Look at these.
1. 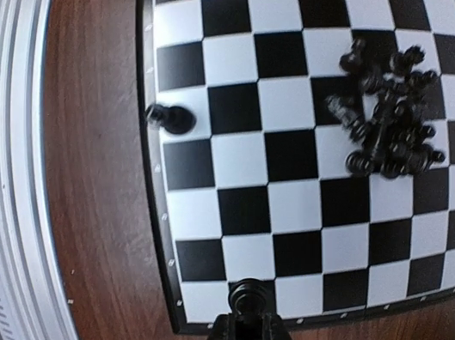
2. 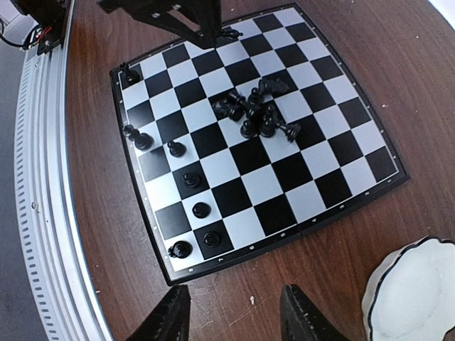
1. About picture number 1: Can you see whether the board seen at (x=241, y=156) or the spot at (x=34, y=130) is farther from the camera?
the spot at (x=34, y=130)
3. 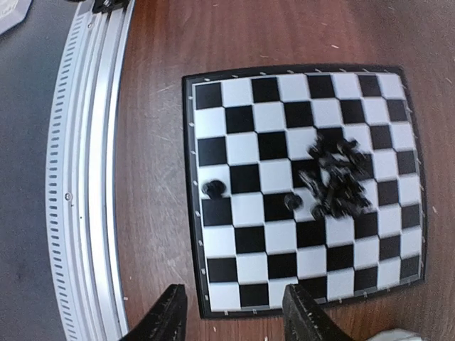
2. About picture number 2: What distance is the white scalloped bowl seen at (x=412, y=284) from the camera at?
about 18.7 centimeters
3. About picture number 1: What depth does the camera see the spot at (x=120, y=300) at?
about 21.3 centimeters
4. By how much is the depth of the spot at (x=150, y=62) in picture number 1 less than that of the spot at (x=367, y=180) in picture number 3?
5.4 centimeters
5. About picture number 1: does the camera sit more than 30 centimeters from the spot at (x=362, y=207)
no
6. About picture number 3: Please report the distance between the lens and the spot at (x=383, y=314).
about 22.8 centimeters
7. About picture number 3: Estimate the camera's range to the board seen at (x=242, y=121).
about 25.1 centimeters
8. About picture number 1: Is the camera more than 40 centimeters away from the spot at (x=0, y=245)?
no
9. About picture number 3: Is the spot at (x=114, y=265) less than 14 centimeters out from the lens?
no
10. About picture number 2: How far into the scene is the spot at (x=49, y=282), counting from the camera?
about 24.0 centimeters
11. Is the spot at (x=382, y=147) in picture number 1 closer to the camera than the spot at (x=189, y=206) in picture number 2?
yes
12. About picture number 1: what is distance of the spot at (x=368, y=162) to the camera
about 15.4 centimeters
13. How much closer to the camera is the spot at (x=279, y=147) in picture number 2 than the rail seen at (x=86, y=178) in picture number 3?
4.4 centimeters
